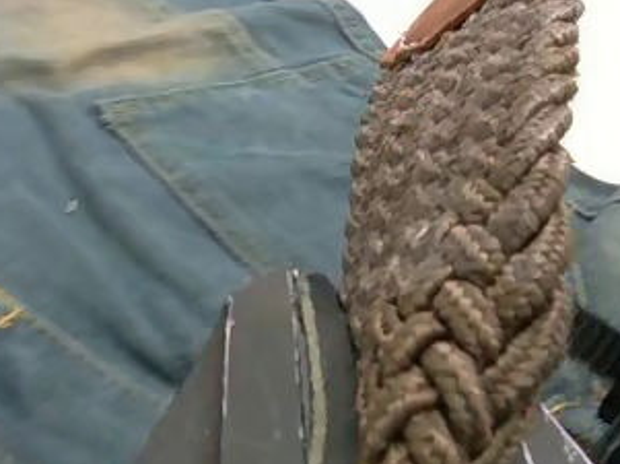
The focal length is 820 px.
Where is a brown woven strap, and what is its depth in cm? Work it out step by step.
Location: (458, 232)
Opposite edges: (352, 326), (563, 345)
Apparent span = √((563 - 352)² + (345 - 326)²) = 212 px
Physical span ≈ 1.8 cm
Distance from the camera = focal length × physical span / apparent span = 820 × 1.8 / 212 = 7.0 cm
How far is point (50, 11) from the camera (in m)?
0.410
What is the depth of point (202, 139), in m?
0.339
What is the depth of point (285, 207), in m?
0.311
